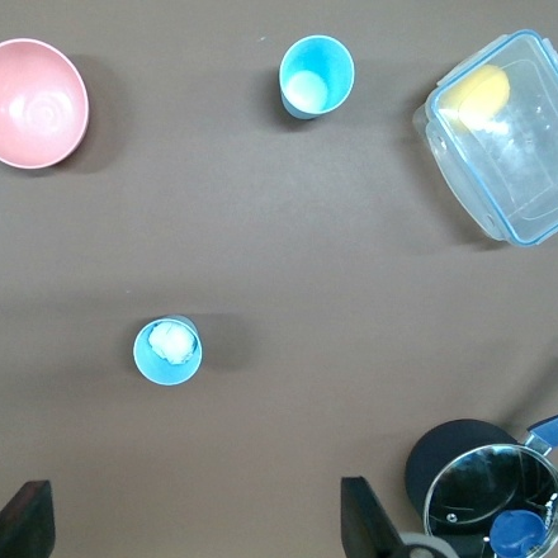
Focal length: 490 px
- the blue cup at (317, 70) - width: 8.0 cm
